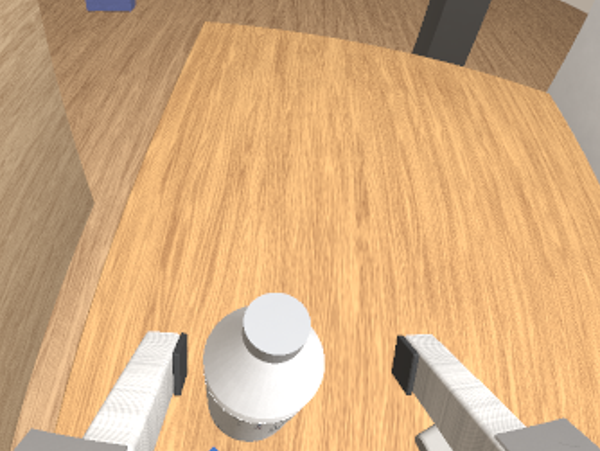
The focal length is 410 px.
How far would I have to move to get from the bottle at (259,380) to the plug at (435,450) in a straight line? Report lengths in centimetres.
approx 21 cm
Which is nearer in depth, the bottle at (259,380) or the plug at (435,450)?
Closer: the bottle
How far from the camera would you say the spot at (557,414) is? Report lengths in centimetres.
Roughly 35 cm from the viewpoint.
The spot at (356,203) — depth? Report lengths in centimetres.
47 cm, roughly.
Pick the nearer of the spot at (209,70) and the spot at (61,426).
The spot at (61,426).
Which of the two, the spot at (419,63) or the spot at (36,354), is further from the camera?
The spot at (36,354).
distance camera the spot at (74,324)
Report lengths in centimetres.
It's about 92 cm away.
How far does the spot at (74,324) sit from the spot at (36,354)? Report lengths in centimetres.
They're about 13 cm apart.
